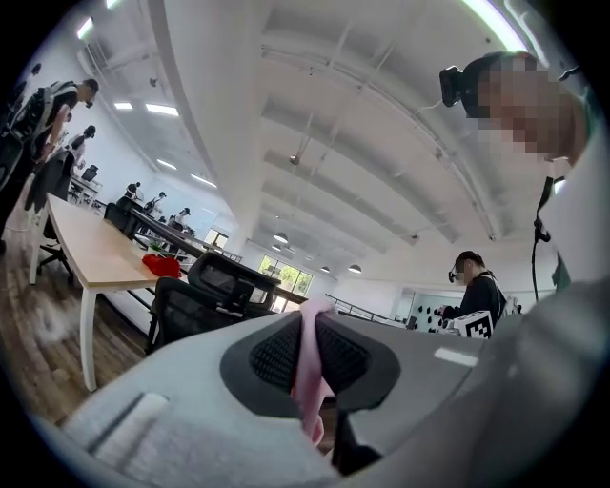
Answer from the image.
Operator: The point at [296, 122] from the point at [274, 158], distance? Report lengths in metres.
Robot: approx. 1.55m
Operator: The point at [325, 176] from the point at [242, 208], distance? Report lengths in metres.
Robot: approx. 2.85m
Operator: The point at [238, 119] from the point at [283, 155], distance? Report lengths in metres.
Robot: approx. 1.82m
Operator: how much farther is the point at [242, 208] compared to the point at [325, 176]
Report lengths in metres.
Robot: approx. 0.75m
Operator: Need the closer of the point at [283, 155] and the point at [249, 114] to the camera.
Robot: the point at [249, 114]
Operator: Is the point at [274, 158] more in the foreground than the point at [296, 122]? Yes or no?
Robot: no
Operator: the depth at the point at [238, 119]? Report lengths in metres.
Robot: approx. 1.82m
